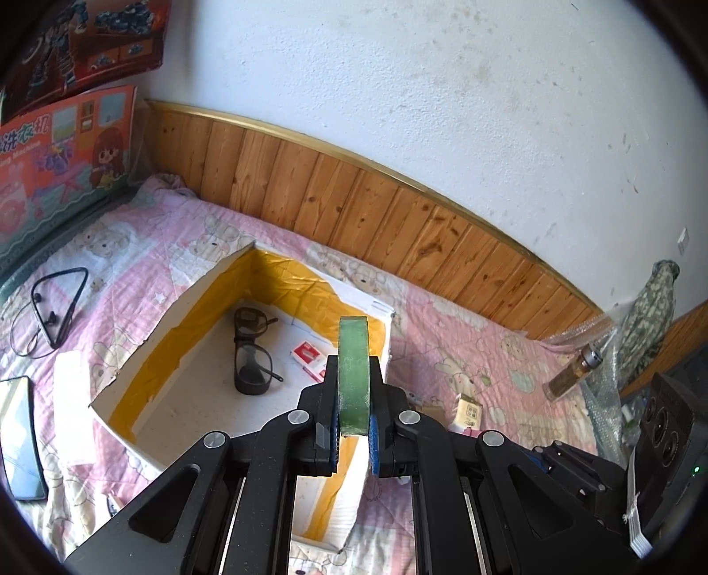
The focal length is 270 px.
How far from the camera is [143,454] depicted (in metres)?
0.199

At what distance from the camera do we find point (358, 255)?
25.95 inches

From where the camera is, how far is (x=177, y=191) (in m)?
0.554

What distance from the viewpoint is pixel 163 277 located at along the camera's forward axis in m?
0.389

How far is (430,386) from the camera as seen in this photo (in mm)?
450

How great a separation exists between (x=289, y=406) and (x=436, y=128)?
0.562 meters

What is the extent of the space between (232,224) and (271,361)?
361 millimetres

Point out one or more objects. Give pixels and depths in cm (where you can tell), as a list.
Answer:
- phone [19,437]
- rough white wall [442,89]: 40.9 cm
- green tape roll [352,376]: 8.4 cm
- neckband headset [53,304]

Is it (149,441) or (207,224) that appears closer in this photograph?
(149,441)

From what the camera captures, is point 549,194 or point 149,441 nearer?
point 149,441

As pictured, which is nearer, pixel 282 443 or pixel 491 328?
pixel 282 443

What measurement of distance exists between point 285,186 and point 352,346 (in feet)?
1.859

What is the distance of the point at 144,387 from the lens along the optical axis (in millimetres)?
214

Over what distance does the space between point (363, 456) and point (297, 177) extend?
544 mm

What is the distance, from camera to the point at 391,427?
76 millimetres

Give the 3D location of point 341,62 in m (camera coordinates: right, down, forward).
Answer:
(-0.017, -0.458, 0.399)

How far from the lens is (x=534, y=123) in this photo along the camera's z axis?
406 mm

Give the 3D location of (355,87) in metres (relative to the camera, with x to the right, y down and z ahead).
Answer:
(0.010, -0.409, 0.433)
